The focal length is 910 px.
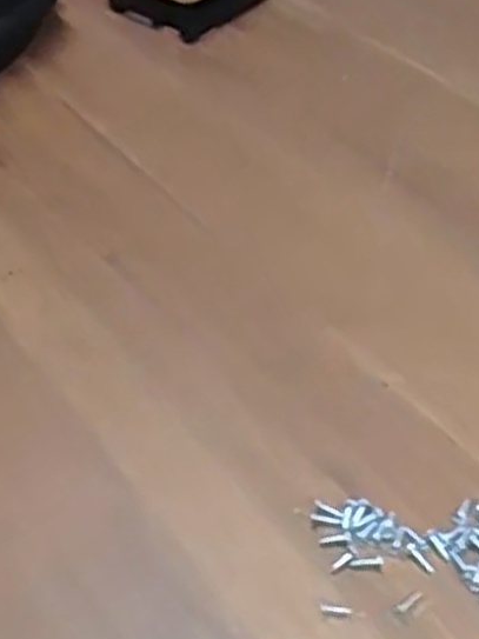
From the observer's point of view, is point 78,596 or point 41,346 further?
point 41,346

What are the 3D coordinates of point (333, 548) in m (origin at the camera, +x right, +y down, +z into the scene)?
(0.031, 0.076, 0.304)

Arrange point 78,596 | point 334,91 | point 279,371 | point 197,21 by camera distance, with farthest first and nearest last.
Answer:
point 197,21 > point 334,91 > point 279,371 > point 78,596

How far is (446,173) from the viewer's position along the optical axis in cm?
43.0

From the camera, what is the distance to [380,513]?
30.9 cm

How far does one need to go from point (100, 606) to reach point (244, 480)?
0.209 feet

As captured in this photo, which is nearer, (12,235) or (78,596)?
(78,596)

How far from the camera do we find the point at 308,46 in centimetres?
53.3

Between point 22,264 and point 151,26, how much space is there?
215 millimetres

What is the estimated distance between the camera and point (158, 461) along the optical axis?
0.330 metres

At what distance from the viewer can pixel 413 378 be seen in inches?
13.75

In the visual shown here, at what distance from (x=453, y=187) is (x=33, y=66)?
254 mm

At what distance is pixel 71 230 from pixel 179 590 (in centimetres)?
17.8

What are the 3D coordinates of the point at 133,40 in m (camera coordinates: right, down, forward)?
(-0.062, -0.164, 0.533)

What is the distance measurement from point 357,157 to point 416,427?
0.546ft

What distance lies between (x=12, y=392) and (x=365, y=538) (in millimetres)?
149

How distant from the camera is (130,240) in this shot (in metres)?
0.398

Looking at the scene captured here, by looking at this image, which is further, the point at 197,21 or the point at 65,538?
the point at 197,21

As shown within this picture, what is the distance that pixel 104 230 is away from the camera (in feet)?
1.329

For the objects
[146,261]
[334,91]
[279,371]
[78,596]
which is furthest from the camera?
[334,91]

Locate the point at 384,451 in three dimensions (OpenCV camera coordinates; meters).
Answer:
(0.052, 0.047, 0.327)

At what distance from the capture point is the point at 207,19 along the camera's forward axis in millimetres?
561

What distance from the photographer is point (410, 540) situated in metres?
0.302
